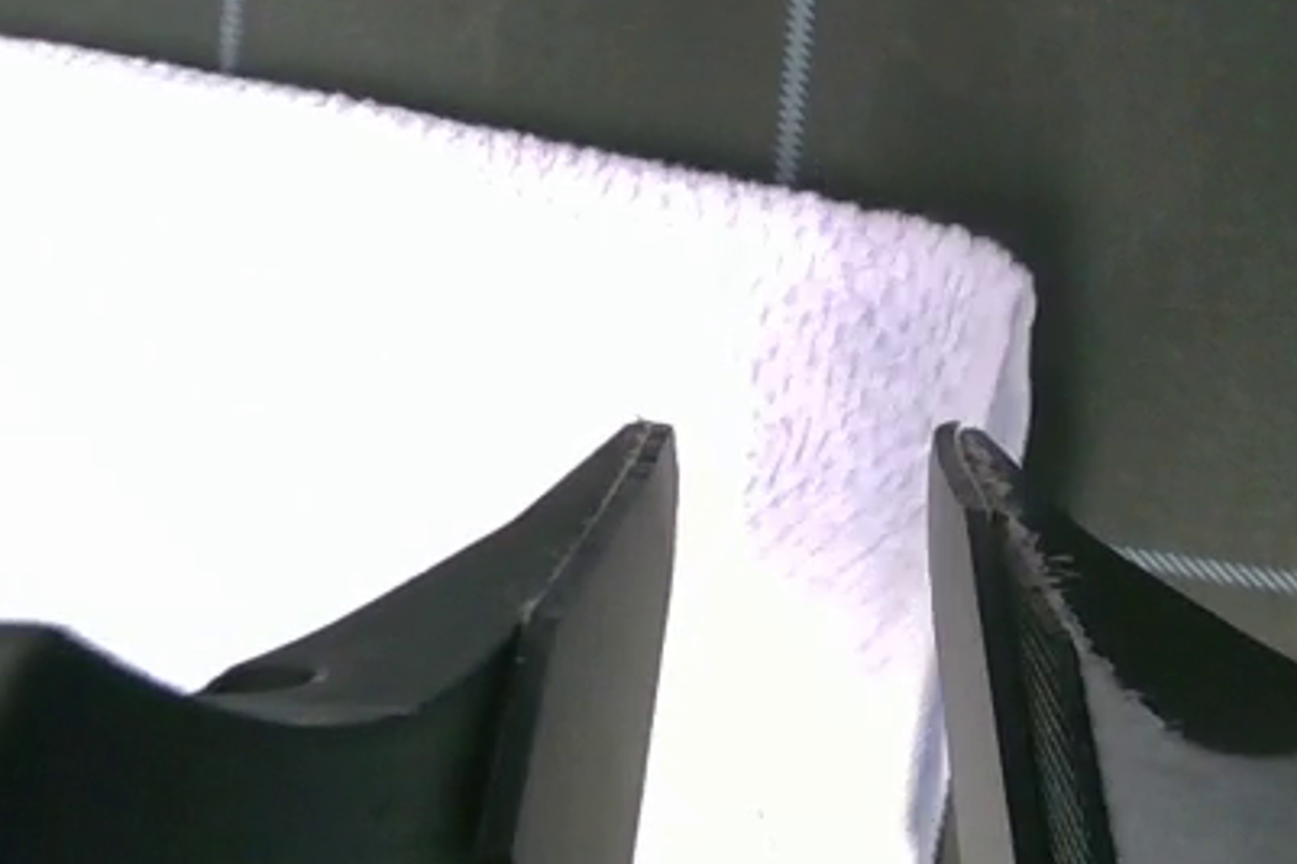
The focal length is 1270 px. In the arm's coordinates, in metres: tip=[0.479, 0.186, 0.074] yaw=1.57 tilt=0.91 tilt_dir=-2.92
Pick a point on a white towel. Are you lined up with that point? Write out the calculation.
White towel: pixel (173, 360)
Where the gripper would land, going straight down: (861, 441)
Error right in the picture ≈ -0.136 m
Error up in the picture ≈ 0.008 m
Picture right, in the arm's axes = (cos(yaw), sin(yaw)) = (cos(1.57), sin(1.57)) = (0.001, 1.000)
Picture up, in the arm's axes = (-sin(yaw), cos(yaw)) = (-1.000, 0.001)
Move = error right * picture right + error up * picture up = -0.136 * (0.001, 1.000) + 0.008 * (-1.000, 0.001) = (-0.008, -0.136) m
Goal = tip + move = (0.479, 0.186) + (-0.008, -0.136) = (0.471, 0.050) m
Distance to move = sqrt((-0.008)^2 + (-0.136)^2) = 0.136 m
Lined up (within 0.02 m)? 0.136 >= 0.02, so no
